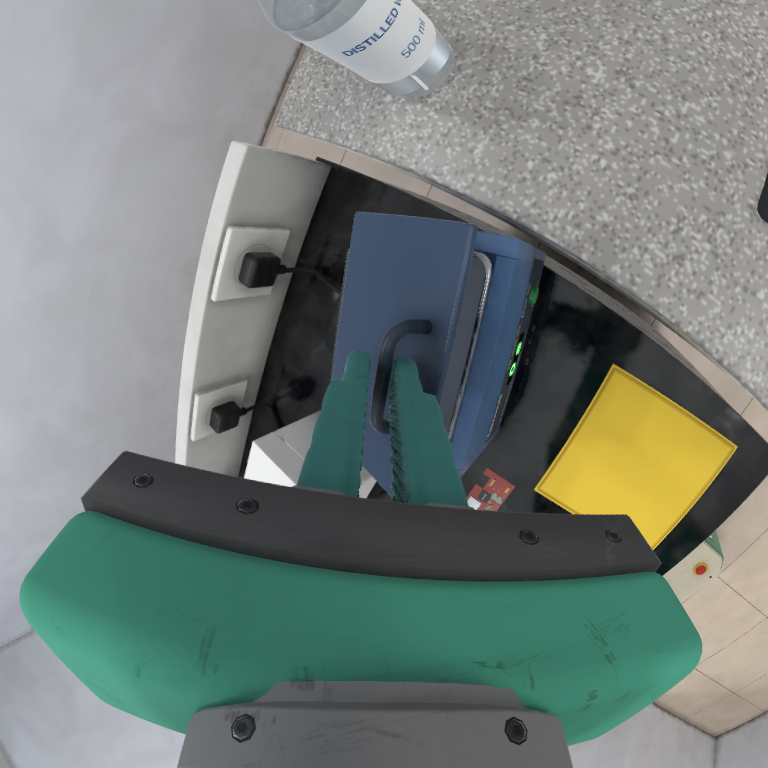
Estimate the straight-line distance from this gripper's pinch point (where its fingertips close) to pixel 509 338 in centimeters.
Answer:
11.0

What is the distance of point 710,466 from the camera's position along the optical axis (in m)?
0.252

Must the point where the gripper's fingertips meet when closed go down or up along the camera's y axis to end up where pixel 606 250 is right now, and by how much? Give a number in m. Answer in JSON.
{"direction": "up", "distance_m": 0.081}

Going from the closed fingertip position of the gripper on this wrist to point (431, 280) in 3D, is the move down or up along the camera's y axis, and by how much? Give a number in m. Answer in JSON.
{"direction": "up", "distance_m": 0.050}

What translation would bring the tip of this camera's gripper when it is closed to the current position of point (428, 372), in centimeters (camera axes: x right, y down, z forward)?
(2.7, -0.1, -0.3)

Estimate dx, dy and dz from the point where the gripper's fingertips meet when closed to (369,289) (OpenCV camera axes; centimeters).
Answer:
(-0.7, -5.7, 3.7)

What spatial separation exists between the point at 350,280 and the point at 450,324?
0.346ft

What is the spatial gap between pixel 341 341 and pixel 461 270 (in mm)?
129

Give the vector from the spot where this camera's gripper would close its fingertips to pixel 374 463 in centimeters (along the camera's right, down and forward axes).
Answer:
(-0.4, 6.0, 5.3)

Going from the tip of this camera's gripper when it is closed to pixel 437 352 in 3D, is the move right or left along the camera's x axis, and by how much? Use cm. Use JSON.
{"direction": "right", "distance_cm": 3.0}

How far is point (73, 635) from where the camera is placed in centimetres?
3.4

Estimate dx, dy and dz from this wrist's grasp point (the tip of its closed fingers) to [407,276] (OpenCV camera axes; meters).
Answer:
(0.016, -0.056, 0.004)

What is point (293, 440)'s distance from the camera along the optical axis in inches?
16.40

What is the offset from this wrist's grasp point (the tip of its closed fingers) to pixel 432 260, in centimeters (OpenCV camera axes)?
(2.8, -6.0, -1.5)

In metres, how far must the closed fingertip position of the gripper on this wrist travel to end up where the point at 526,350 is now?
0.183

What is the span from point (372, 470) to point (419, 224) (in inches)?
6.52

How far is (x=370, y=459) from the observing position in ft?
0.869

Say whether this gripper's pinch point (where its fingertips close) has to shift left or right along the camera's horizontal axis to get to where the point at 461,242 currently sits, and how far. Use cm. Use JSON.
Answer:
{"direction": "right", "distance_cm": 4.0}

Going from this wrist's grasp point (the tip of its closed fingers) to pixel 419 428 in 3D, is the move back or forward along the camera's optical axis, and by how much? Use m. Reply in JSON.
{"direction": "back", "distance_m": 0.076}

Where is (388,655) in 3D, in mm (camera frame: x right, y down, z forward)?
(1, 38, 44)
